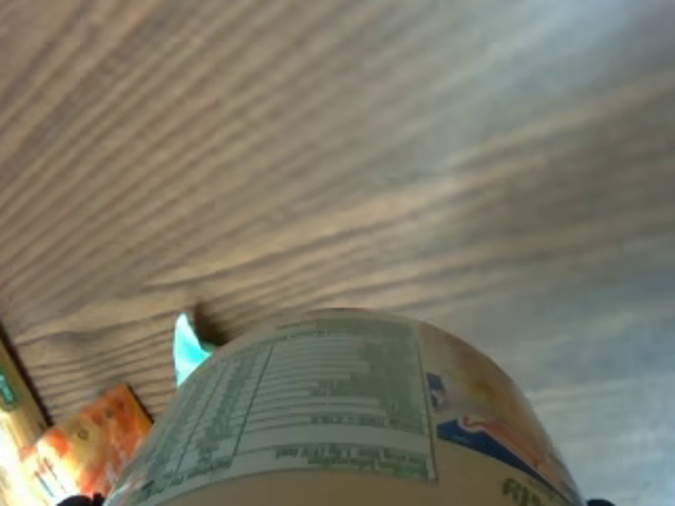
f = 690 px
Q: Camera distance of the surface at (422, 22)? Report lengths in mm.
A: 218mm
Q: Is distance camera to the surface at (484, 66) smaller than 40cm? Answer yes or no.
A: yes
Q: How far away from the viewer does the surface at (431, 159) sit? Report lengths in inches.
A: 9.1in
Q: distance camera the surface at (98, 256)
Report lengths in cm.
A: 30.6cm
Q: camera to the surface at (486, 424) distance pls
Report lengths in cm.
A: 8.2cm
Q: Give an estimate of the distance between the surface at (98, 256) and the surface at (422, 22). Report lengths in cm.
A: 17.6cm
